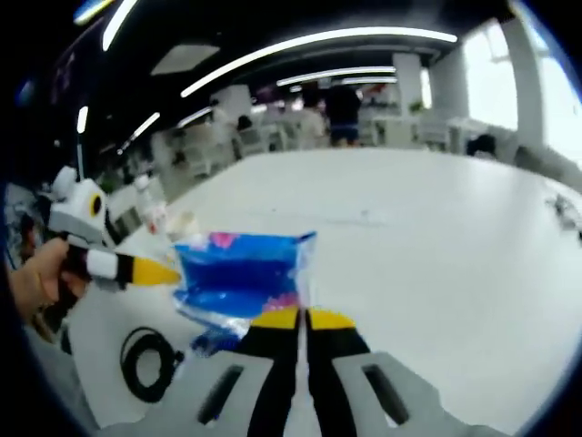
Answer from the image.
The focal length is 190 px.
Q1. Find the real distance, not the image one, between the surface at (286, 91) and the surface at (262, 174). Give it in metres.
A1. 3.20 m

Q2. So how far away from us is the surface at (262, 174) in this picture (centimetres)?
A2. 70 cm

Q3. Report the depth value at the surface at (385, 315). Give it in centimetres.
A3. 18 cm

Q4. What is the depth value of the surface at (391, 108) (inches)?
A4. 161 in

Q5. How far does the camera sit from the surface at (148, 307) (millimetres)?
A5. 228 mm

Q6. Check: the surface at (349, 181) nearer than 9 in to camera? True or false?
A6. False

